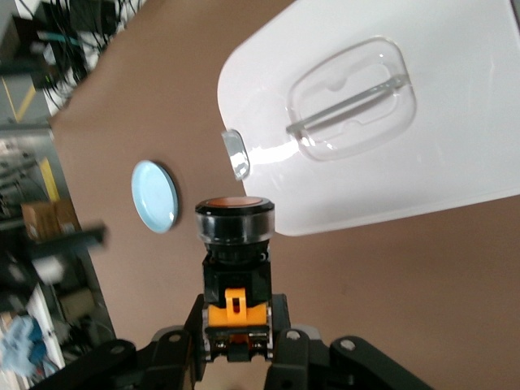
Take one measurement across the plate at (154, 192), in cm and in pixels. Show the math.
True size: about 19.2 cm
Opposite edges: (145, 160), (164, 232)
Size in the image = sqrt((164 - 145)^2 + (232 - 160)^2) = 74 px
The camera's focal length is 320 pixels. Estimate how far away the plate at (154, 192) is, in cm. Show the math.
Depth = focal length * true size / size in the image = 320 * 19.2 / 74 = 83.0 cm
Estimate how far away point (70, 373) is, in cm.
9.7
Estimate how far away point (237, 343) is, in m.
0.127
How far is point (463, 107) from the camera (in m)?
0.249
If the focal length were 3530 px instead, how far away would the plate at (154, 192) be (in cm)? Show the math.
Depth = focal length * true size / size in the image = 3530 * 19.2 / 74 = 915.9 cm
